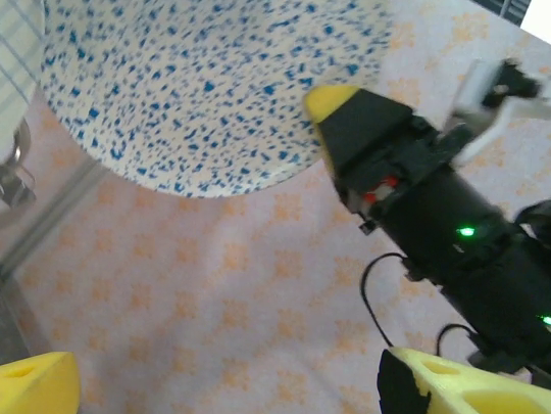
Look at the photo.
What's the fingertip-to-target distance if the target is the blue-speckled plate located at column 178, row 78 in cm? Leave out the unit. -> 23.7
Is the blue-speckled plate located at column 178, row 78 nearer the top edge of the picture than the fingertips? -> yes
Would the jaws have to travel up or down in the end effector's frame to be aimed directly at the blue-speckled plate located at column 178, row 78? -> up
